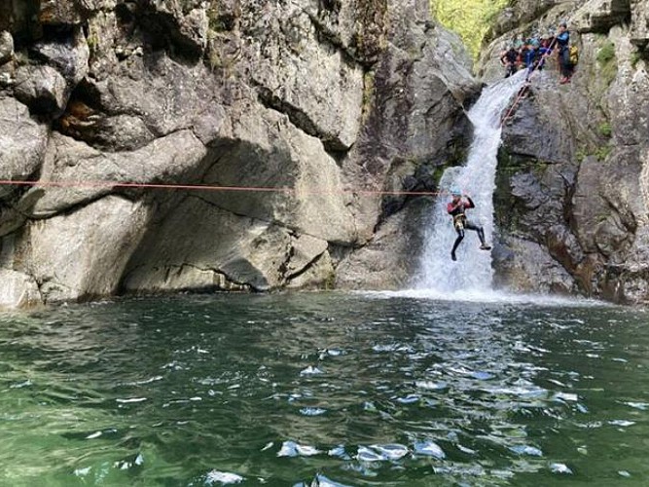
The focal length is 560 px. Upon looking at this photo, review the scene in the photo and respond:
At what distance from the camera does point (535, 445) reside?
5067 mm

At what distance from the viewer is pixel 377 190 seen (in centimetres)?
2055

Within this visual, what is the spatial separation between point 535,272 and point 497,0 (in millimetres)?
22275

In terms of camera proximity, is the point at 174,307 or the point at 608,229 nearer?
the point at 174,307

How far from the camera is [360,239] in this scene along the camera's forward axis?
20.1 metres

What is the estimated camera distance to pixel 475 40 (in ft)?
144

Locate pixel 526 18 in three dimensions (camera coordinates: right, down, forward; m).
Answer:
(10.63, -11.83, 29.26)

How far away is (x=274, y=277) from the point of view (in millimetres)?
18229

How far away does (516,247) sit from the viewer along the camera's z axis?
19163 millimetres

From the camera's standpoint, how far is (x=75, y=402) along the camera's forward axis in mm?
6071

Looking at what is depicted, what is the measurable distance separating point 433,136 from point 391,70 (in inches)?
120

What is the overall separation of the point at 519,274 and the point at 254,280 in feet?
28.9

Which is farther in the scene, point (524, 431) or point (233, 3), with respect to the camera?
point (233, 3)

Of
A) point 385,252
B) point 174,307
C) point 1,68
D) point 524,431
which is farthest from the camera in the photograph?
point 385,252

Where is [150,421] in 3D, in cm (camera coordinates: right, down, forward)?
(-172, 176, 554)

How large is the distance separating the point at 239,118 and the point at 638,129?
1254 cm

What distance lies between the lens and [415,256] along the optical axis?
20.2 metres

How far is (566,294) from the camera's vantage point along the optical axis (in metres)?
17.9

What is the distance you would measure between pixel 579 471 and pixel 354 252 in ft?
51.5

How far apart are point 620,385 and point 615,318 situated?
249 inches

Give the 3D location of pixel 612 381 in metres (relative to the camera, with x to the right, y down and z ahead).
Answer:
(3.73, 1.78, 7.21)

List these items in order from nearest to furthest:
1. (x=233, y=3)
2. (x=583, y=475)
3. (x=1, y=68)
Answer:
(x=583, y=475) → (x=1, y=68) → (x=233, y=3)

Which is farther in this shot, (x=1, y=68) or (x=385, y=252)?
(x=385, y=252)
